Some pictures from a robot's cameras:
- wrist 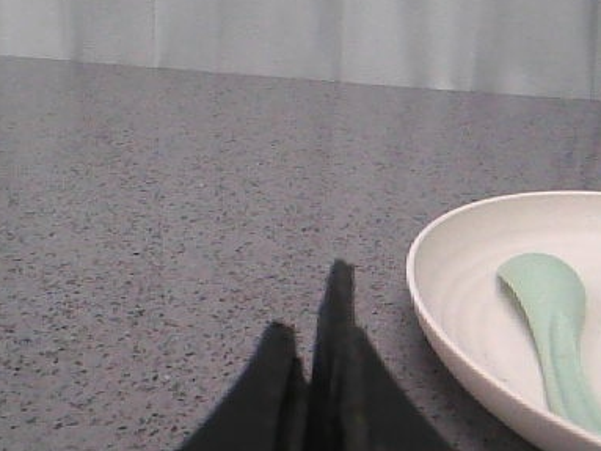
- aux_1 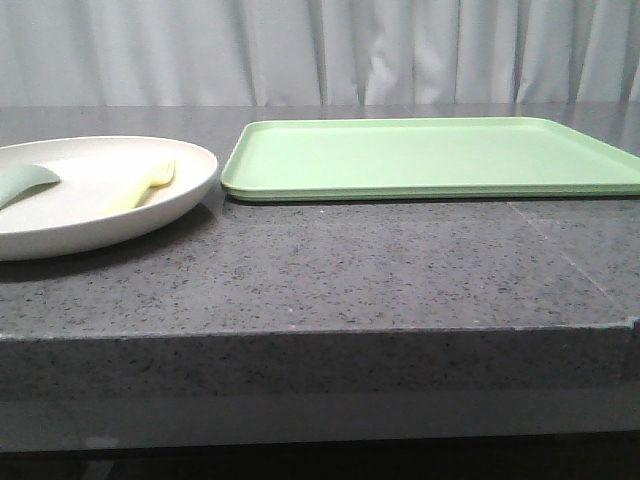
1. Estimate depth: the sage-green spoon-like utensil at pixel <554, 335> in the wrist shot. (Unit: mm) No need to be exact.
300 mm.
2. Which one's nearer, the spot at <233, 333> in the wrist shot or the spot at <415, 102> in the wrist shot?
The spot at <233, 333> in the wrist shot.
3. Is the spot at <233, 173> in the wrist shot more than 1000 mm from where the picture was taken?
No.
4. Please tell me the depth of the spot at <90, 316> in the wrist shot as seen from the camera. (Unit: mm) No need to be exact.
319 mm.
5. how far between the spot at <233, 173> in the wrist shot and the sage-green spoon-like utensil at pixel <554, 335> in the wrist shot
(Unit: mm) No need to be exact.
249 mm.
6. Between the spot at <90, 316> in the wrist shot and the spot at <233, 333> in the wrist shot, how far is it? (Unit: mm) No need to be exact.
60 mm.
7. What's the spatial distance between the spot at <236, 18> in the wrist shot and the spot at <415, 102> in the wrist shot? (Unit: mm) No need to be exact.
194 mm.
